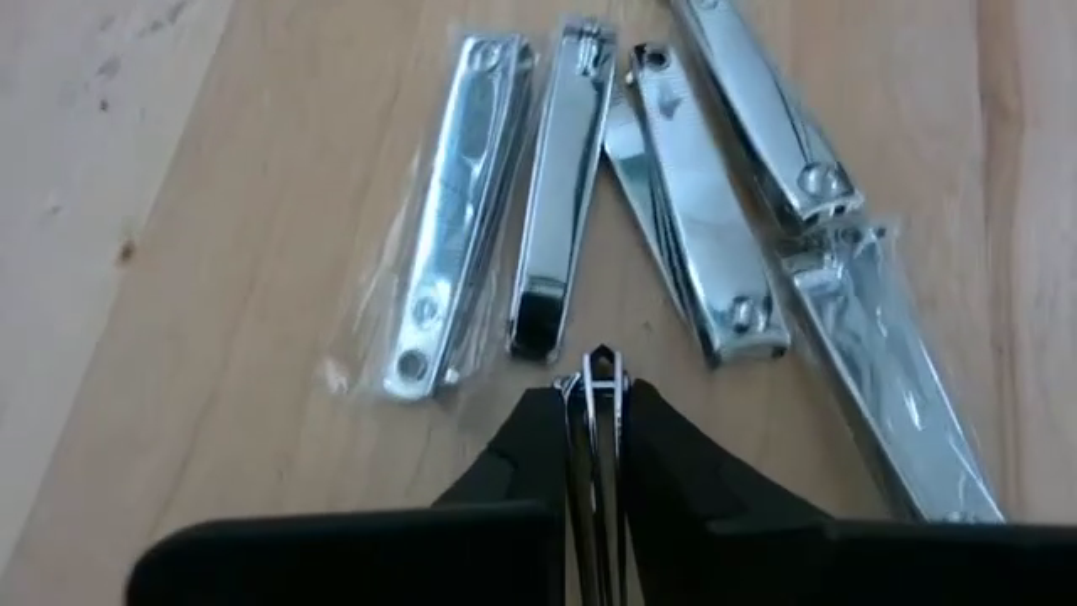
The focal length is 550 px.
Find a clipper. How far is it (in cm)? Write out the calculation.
Position in the image: (477, 159)
Endpoints: (419, 397), (504, 35)
Span in pixels = √((504 - 419)² + (397 - 35)²) = 372 px
Actual span ≈ 7.8 cm
Depth = focal length · actual span / span in pixels = 550 · 7.8 / 372 = 11.5 cm
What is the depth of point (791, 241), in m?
0.109
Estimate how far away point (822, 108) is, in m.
0.118
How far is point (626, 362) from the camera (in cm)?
10.6
